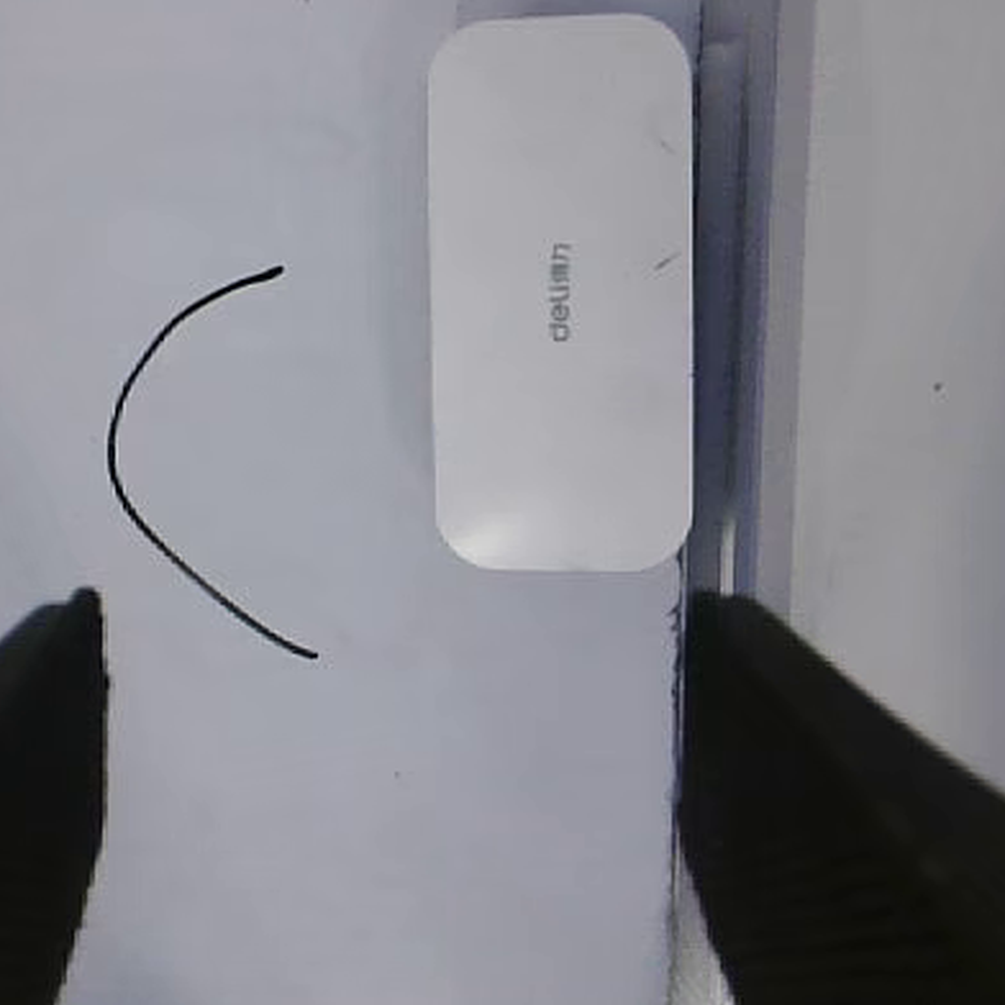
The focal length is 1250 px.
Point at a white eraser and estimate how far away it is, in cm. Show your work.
Position in the image: (557, 116)
Edges: (560, 19), (560, 567)
Span in pixels = 567 - 19 = 548 px
True span ≈ 12.8 cm
Depth = focal length * true span / span in pixels = 1250 * 12.8 / 548 = 29.2 cm
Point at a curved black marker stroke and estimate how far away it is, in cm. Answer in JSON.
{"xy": [278, 270], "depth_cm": 33.1}
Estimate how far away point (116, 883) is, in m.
0.347
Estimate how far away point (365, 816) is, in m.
0.336
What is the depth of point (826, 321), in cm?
31.9
